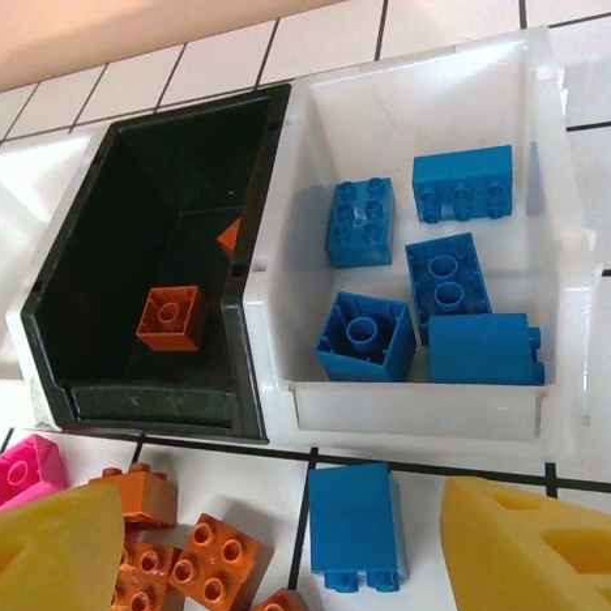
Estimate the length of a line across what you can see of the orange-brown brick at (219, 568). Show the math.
True span ≈ 3.5 cm
Edge pixels: (183, 550), (257, 587)
Span in the image = √((257 - 183)² + (587 - 550)²) = 83 px
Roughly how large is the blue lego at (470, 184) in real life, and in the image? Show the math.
True span ≈ 4.7 cm
Edge pixels: (413, 189), (512, 181)
Span in the image = √((512 - 413)² + (189 - 181)²) = 99 px
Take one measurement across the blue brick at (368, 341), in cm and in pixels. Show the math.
True span ≈ 4.3 cm
Edge pixels: (321, 333), (414, 349)
Span in the image = √((414 - 321)² + (349 - 333)²) = 94 px
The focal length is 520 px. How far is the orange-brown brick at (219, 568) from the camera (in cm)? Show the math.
Distance from the camera = focal length × true span / span in the image = 520 × 3.5 / 83 = 21.9 cm
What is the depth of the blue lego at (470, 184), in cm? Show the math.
Distance from the camera = focal length × true span / span in the image = 520 × 4.7 / 99 = 24.7 cm
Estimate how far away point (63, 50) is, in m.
0.561
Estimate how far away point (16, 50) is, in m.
0.572
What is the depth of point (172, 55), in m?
0.506
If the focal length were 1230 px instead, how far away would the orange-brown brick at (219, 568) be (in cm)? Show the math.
Distance from the camera = focal length × true span / span in the image = 1230 × 3.5 / 83 = 51.9 cm
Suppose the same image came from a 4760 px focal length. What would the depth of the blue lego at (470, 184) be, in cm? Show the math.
Distance from the camera = focal length × true span / span in the image = 4760 × 4.7 / 99 = 226.0 cm
